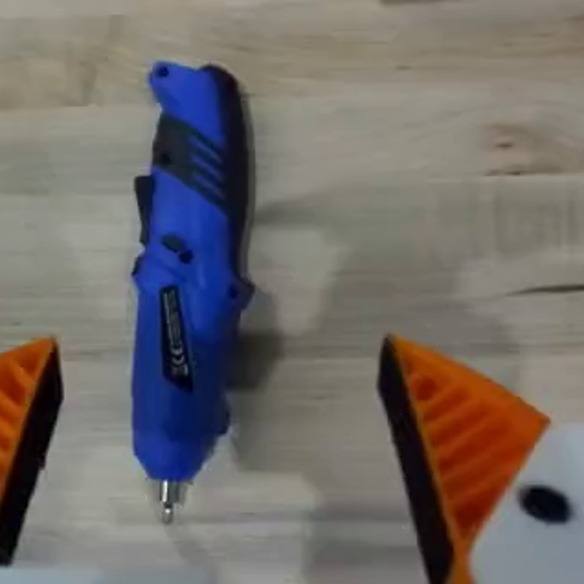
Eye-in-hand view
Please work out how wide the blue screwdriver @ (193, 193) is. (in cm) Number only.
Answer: 5.7
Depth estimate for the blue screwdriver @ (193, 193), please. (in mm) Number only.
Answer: 318
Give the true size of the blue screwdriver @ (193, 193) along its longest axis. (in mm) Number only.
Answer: 196
